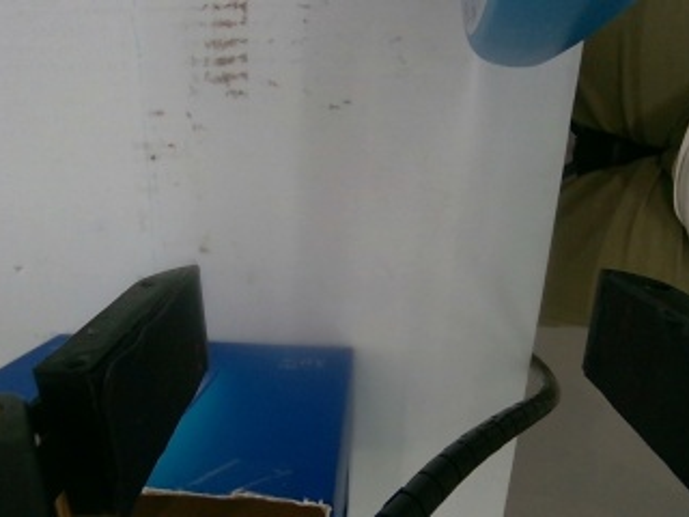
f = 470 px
Distance from camera to pixel x=153, y=147 minus distance to the box located at x=270, y=416: what is it? A rough figure will do. Answer in a sentence. -> How much farther pixel x=153, y=147 is than the box located at x=270, y=416 from the camera: 6 cm.
Which of pixel x=634, y=300 or pixel x=235, y=300 is the shorter distance from the camera? Answer in a sentence. -> Looking at pixel x=634, y=300 and pixel x=235, y=300, what sits nearer the lens is pixel x=634, y=300.
Can you tell how far pixel x=291, y=42 is from the camera? A rough figure will do. Answer in a sentence. -> From the lens, pixel x=291, y=42 is about 32 cm away.
